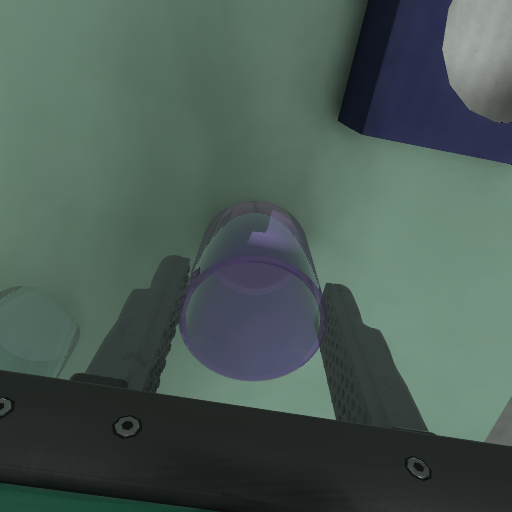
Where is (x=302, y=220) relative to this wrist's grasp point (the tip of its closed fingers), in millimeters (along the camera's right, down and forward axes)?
(24, -32, 40)

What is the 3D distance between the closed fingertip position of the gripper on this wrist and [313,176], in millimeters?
67

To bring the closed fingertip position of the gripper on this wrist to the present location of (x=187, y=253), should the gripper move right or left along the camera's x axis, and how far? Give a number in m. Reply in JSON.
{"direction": "left", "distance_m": 0.035}

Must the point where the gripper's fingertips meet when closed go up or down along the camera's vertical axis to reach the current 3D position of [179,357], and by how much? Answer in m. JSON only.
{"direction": "down", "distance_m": 0.046}

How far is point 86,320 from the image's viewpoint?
229mm

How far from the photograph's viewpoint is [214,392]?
251 mm

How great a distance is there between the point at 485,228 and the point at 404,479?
17.3 centimetres

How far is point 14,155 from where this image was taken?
19.1 cm

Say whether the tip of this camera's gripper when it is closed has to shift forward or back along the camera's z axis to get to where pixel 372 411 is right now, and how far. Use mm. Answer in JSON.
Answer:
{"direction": "back", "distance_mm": 64}

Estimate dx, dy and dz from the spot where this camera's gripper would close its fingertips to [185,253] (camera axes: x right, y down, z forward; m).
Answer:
(-0.036, -0.016, 0.047)

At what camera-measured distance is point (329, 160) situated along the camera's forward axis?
0.19 meters

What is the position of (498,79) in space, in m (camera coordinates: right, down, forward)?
(0.104, -0.076, 0.174)

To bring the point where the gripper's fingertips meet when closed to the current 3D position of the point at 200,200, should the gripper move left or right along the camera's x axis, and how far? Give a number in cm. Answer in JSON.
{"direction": "left", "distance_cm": 2.7}

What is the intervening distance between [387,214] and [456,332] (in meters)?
0.09

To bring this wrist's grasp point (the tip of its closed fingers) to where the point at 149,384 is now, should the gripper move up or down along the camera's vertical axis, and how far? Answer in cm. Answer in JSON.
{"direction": "down", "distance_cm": 1.8}

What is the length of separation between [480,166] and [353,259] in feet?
0.24

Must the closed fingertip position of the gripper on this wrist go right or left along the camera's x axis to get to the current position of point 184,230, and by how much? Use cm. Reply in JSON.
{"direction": "left", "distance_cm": 3.6}

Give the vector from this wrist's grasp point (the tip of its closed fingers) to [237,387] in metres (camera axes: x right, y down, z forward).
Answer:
(-0.011, 0.067, 0.085)

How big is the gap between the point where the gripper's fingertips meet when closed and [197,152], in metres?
0.07

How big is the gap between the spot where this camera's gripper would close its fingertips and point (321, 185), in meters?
0.07
